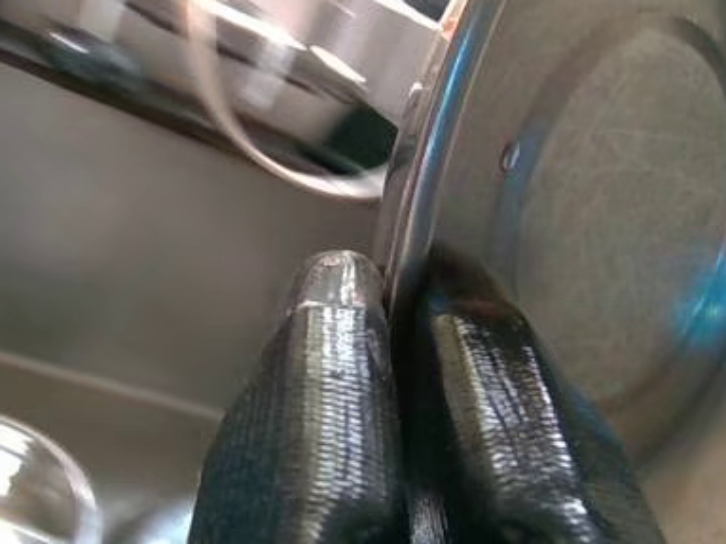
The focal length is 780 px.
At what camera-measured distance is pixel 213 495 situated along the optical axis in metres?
0.062

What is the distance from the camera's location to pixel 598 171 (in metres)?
0.147

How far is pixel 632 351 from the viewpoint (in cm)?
17.9

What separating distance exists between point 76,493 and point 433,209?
1.490 feet

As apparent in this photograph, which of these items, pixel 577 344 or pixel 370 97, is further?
pixel 370 97

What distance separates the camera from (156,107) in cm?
51.5

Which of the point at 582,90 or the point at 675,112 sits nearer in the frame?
the point at 582,90

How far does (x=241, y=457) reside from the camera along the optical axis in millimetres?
63

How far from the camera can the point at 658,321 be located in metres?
0.181

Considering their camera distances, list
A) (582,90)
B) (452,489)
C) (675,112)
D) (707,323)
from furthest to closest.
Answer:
(707,323) → (675,112) → (582,90) → (452,489)

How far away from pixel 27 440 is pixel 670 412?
398 mm

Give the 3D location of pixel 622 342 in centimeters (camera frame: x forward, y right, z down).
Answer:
(17.5, 5.8, 1.6)

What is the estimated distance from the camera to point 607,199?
0.152 meters

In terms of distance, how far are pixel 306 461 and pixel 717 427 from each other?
165 millimetres

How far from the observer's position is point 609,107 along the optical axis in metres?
0.144

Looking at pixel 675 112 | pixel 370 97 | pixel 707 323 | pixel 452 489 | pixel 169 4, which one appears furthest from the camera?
pixel 370 97

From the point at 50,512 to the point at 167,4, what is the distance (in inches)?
12.87

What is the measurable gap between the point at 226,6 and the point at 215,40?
2.6 cm

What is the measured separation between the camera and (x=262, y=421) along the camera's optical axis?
0.211 feet

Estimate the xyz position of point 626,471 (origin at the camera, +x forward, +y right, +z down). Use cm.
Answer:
(6.5, 2.2, 1.6)

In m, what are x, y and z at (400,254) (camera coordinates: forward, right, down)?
(0.083, 0.004, -0.002)

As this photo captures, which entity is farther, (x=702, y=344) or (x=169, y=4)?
(x=169, y=4)
